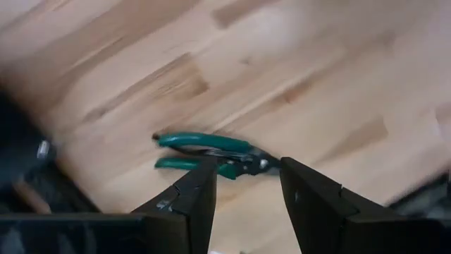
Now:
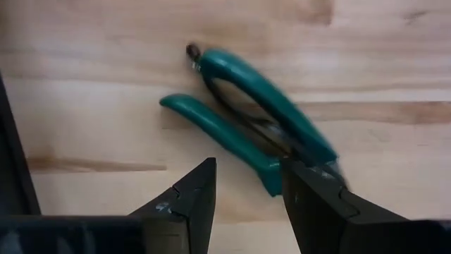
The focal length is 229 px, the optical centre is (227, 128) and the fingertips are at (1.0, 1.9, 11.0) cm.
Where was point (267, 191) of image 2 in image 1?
[226, 178]
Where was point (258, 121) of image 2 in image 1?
[203, 150]
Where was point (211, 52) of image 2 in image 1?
[162, 136]
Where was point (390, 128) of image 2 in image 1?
[275, 112]
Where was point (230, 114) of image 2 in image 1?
[190, 154]
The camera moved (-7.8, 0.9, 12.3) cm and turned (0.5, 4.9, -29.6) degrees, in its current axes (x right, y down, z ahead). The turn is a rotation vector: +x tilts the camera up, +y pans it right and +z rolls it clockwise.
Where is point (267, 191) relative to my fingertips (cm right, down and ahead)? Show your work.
Same point in image 1: (226, 178)
Lens distortion: small
Corrected for the turn = (226, 178) rotated by (-0.5, -4.9, 29.6) degrees = (182, 168)
Shift in x = 182 − 267 = -85 px
Pixels from centre = 182 − 227 = -45 px
Depth = (focal length × move right − pixels from centre × move ahead) ÷ shift = (229 × (-7.8) − (-45) × 12.3) ÷ (-85) = (-1786.2 − (-553.5)) ÷ (-85) = -1232.7 ÷ (-85) = 14.5 cm
Right of the camera = (x − centre x) × depth ÷ focal length = (267 − 227) × 14.5 ÷ 229 = 2.5 cm
Down from the camera = (y − centre y) × depth ÷ focal length = (191 − 128) × 14.5 ÷ 229 = 4.0 cm
Offset = (right, down, depth) − fingertips = (2.5, 4.0, 14.5) − (1.0, 1.9, 11.0) = (1.5, 2.1, 3.5) cm
Between the fingers? no
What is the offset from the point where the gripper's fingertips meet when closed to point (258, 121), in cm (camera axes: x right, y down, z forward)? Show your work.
Same point in image 1: (203, 150)
Lens distortion: small
Corrected for the turn = (203, 150) rotated by (-0.5, -4.9, 29.6) degrees = (175, 132)
Shift in x = 175 − 258 = -83 px
Pixels from centre = 175 − 227 = -52 px
Depth = (focal length × move right − pixels from centre × move ahead) ÷ shift = (229 × (-7.8) − (-52) × 12.3) ÷ (-83) = (-1786.2 − (-639.6)) ÷ (-83) = -1146.6 ÷ (-83) = 13.8 cm
Right of the camera = (x − centre x) × depth ÷ focal length = (258 − 227) × 13.8 ÷ 229 = 1.9 cm
Down from the camera = (y − centre y) × depth ÷ focal length = (121 − 128) × 13.8 ÷ 229 = -0.4 cm
Offset = (right, down, depth) − fingertips = (1.9, -0.4, 13.8) − (1.0, 1.9, 11.0) = (0.9, -2.3, 2.8) cm
Between the fingers? no
